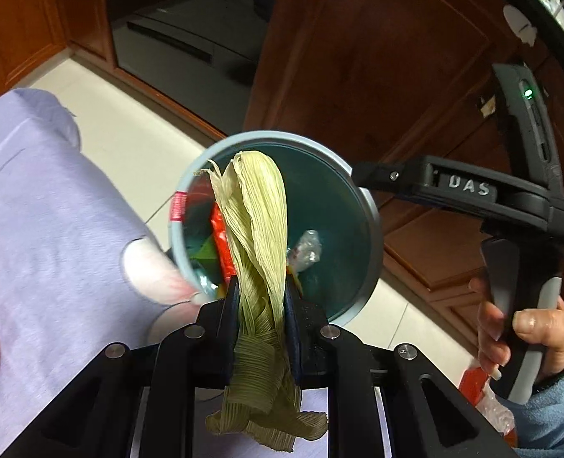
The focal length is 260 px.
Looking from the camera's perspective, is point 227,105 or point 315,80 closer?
point 315,80

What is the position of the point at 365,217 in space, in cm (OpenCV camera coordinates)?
(10.3, -1.4, 30.5)

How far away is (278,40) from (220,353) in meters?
0.459

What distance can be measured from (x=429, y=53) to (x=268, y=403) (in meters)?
0.407

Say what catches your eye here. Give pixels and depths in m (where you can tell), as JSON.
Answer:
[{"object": "lilac-covered table", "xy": [36, 208]}, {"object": "pale green corn husk", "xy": [256, 233], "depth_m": 0.112}, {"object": "teal trash bin", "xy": [371, 216], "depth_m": 0.300}]

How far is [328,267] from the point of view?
0.379m

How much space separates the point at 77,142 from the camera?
12.37 inches

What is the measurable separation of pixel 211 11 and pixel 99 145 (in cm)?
58.8

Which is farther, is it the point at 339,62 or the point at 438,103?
the point at 339,62

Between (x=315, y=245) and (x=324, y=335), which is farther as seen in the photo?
(x=315, y=245)

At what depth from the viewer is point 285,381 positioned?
0.326 feet

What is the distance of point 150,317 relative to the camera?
14.4cm

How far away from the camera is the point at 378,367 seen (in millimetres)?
71

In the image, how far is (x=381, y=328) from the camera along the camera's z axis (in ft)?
2.358

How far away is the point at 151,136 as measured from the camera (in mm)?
730

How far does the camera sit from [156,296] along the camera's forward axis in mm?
150

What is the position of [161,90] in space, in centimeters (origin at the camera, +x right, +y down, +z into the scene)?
(-36.6, -43.1, 65.1)

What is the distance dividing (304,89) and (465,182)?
1.298 feet
